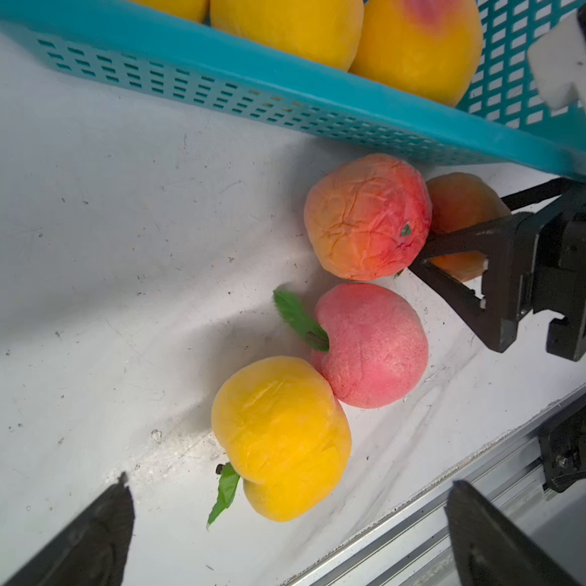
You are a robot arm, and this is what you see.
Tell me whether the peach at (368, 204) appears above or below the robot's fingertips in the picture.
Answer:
Above
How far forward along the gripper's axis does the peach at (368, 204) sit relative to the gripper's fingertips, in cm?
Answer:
Around 11 centimetres
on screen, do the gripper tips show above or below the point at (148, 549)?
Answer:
Above
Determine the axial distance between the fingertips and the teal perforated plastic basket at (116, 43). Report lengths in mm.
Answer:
Around 68 millimetres
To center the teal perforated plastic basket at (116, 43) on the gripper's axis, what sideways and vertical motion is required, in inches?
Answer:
Left: 2 inches, then up: 4 inches
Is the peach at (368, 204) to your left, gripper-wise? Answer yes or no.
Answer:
No
